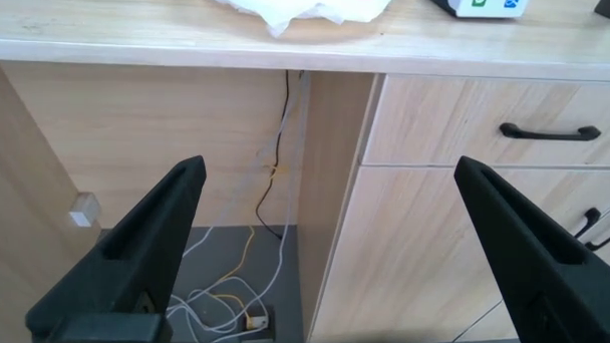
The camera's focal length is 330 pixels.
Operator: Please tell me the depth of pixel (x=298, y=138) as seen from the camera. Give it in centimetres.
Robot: Approximately 103.7 centimetres.
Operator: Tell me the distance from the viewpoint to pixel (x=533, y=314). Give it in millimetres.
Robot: I'd estimate 85 millimetres.
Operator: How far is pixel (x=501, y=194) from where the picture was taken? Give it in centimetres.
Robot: The camera is 11.0 centimetres from pixel (x=501, y=194).
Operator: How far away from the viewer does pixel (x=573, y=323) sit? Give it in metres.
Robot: Roughly 0.072 metres.
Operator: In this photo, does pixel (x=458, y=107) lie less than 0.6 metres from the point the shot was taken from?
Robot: yes
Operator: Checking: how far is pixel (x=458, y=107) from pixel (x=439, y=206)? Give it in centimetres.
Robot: ~18.6 centimetres
